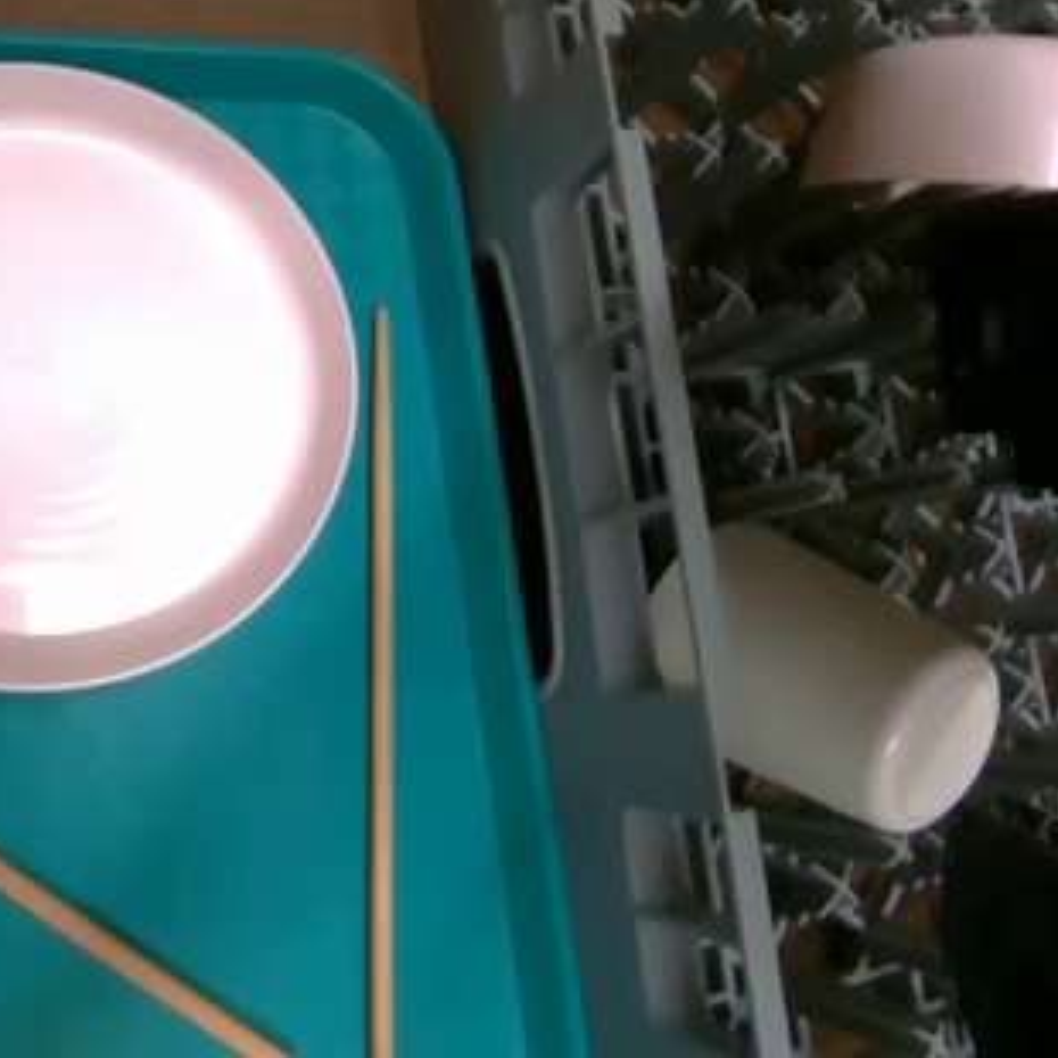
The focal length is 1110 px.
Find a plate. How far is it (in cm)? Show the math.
Position in the image: (18, 339)
Edge pixels: (20, 66), (20, 687)
Apparent span = 687 - 66 = 621 px
Real span ≈ 18.5 cm
Depth = focal length · real span / apparent span = 1110 · 18.5 / 621 = 33.1 cm
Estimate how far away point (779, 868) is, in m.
0.381
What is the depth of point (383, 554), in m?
0.366
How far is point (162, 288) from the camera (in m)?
0.356
